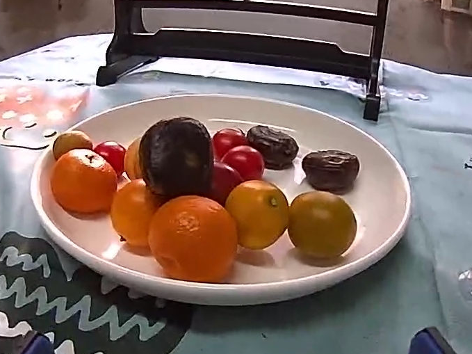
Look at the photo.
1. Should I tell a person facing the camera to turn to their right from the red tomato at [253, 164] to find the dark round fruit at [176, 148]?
yes
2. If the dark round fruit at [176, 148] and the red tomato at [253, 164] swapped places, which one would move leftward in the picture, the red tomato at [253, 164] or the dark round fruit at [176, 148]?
the red tomato
